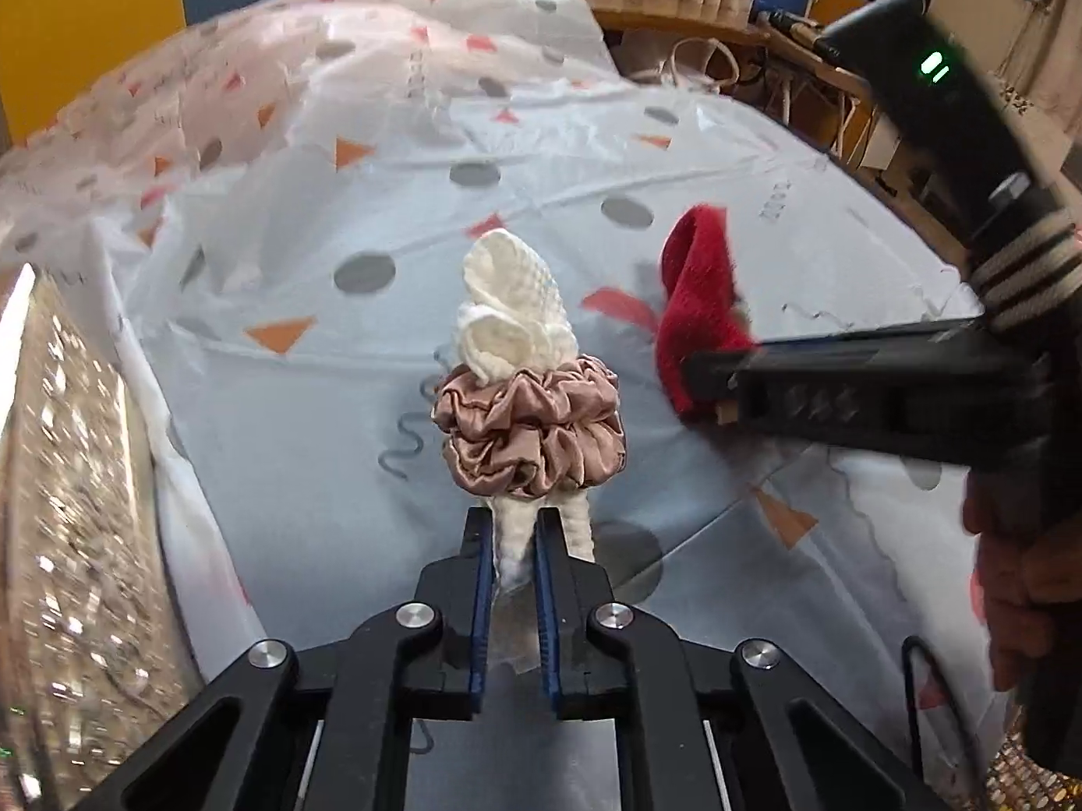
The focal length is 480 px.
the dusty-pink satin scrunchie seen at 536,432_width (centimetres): 3
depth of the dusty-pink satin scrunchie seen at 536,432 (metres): 0.11
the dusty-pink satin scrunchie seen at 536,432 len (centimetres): 4
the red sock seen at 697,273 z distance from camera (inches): 7
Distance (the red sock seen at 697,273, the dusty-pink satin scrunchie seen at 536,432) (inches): 4
